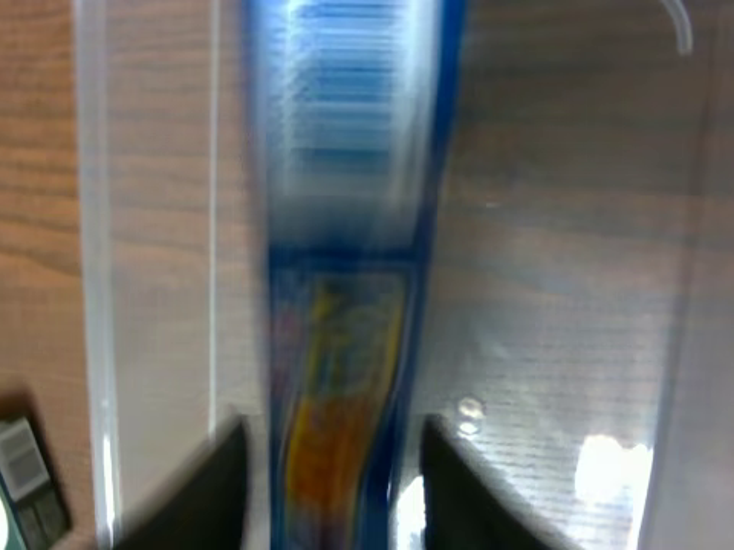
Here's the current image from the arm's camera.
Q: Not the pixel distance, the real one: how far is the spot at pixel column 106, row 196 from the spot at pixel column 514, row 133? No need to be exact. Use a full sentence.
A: The straight-line distance between the spot at pixel column 106, row 196 and the spot at pixel column 514, row 133 is 16 cm.
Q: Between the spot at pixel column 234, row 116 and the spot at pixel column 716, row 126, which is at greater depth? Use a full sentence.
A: Of the spot at pixel column 234, row 116 and the spot at pixel column 716, row 126, the one with the larger depth is the spot at pixel column 234, row 116.
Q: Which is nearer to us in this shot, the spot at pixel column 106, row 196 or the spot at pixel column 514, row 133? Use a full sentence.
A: The nearer to the camera, of the spot at pixel column 106, row 196 and the spot at pixel column 514, row 133, is the spot at pixel column 514, row 133.
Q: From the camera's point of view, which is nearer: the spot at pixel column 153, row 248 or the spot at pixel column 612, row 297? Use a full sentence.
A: Weighing the spot at pixel column 153, row 248 against the spot at pixel column 612, row 297 for camera distance, the nearer is the spot at pixel column 612, row 297.
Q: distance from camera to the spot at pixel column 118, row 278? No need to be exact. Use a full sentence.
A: In camera coordinates, the spot at pixel column 118, row 278 has a depth of 20 cm.
